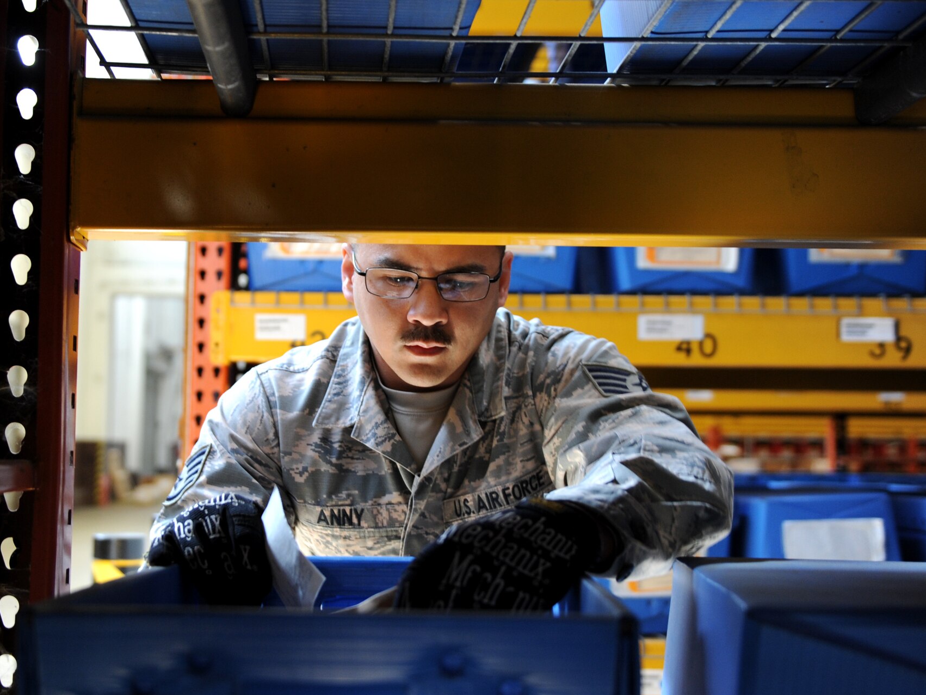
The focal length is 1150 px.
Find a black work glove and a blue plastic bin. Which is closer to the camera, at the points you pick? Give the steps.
Black work glove: pixel (505, 559), depth ≈ 80.0 cm
Blue plastic bin: pixel (326, 671), depth ≈ 64.5 cm
Depths: 64.5 < 80.0
Closer: blue plastic bin
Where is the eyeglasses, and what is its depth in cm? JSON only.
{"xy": [442, 282], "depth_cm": 130.3}
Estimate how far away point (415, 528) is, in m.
1.38
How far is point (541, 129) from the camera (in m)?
0.83
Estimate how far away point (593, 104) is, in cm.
84.1
